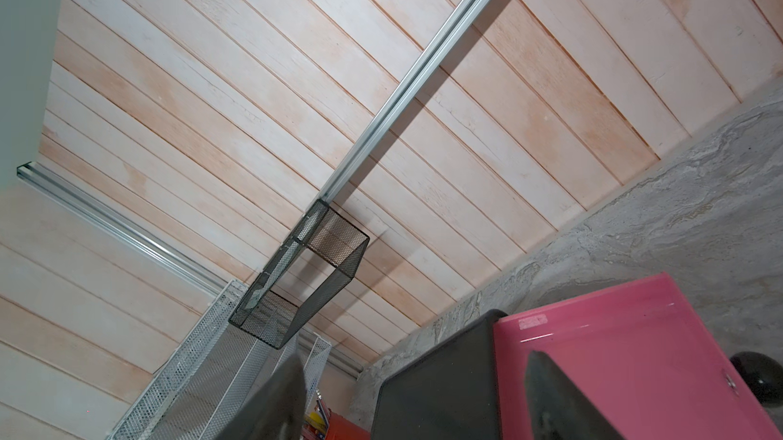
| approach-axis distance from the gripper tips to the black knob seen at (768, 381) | 2.9 in. |
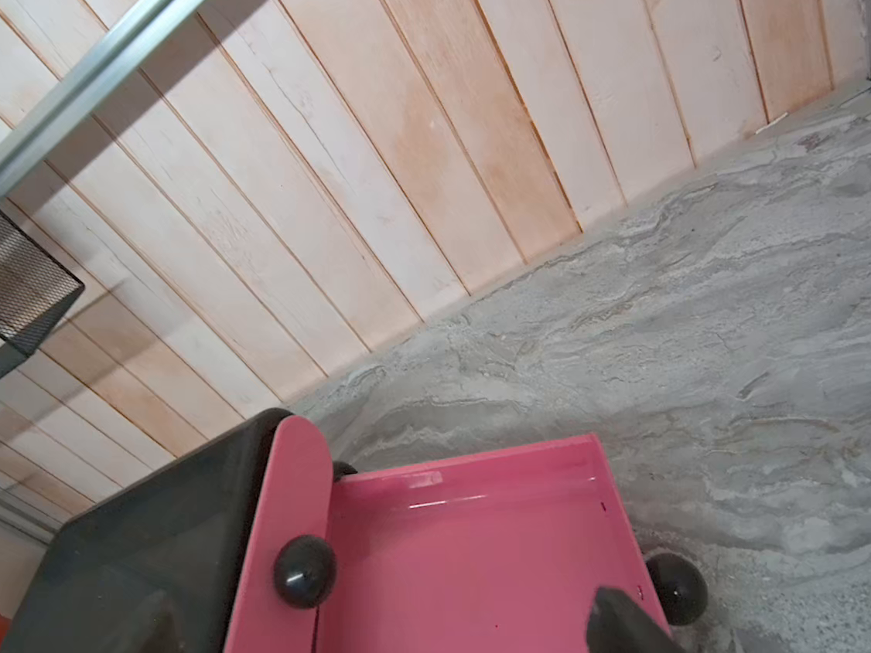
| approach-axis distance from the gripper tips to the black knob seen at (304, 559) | 4.4 in. |
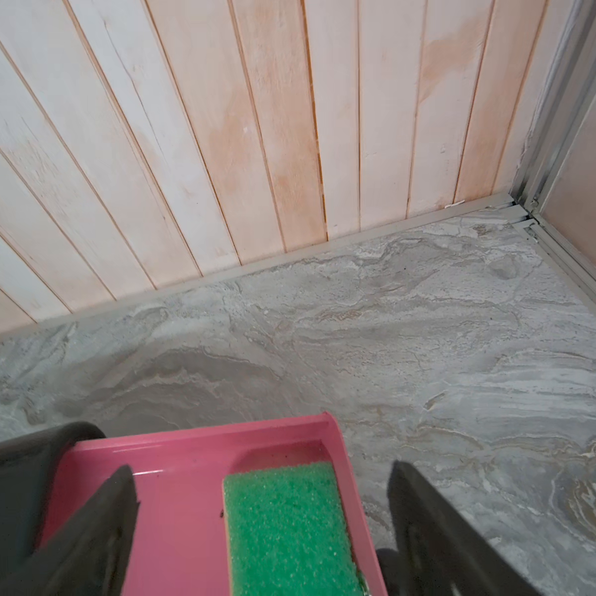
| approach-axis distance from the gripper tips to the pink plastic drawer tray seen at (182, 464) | 3.3 in. |
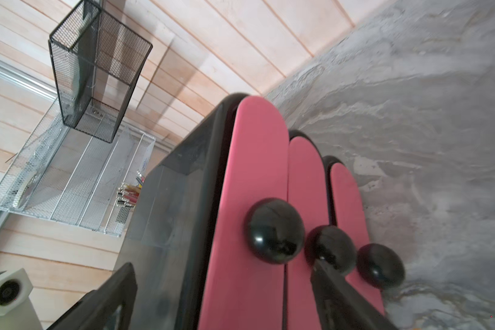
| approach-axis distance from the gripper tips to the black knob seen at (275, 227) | 0.5 in. |
